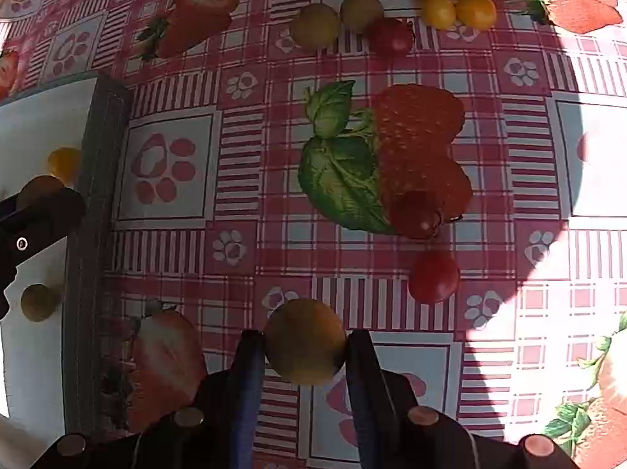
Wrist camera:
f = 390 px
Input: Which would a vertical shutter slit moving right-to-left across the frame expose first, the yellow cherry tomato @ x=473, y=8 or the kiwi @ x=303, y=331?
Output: the yellow cherry tomato
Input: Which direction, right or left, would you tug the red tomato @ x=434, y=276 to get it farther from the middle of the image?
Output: right
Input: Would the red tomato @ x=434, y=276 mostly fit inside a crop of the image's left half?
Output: no
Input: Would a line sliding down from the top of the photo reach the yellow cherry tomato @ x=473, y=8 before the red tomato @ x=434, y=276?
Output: yes
